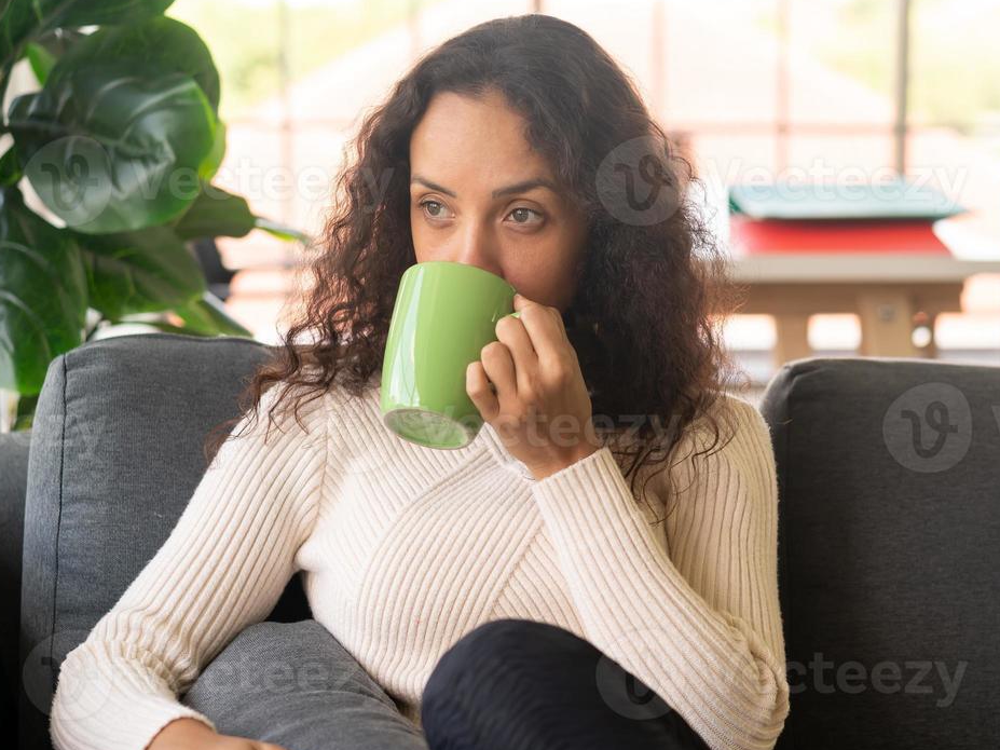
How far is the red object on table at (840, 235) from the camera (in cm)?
263.7
